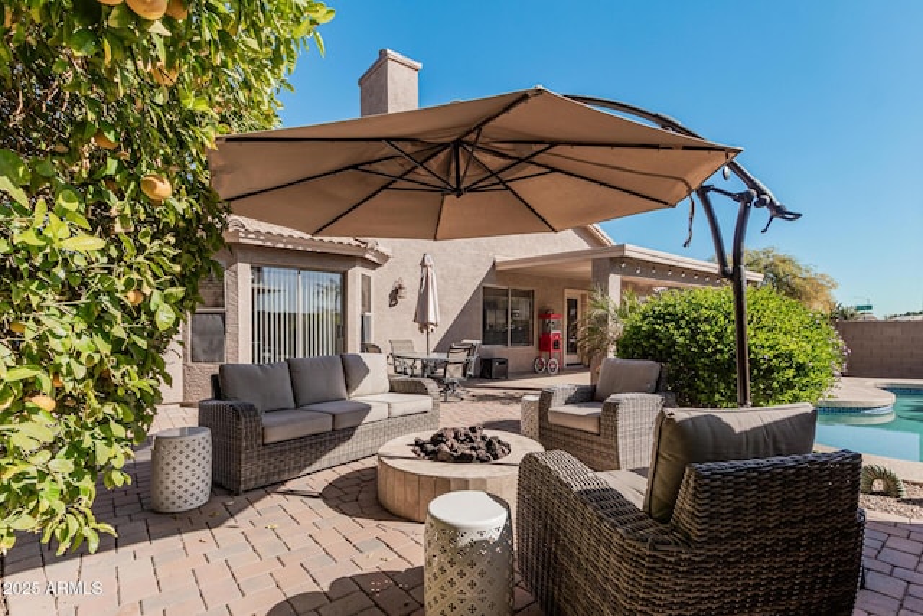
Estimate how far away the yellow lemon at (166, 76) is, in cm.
127.5
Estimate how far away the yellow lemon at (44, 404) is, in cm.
113.5
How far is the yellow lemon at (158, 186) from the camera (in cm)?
143.8
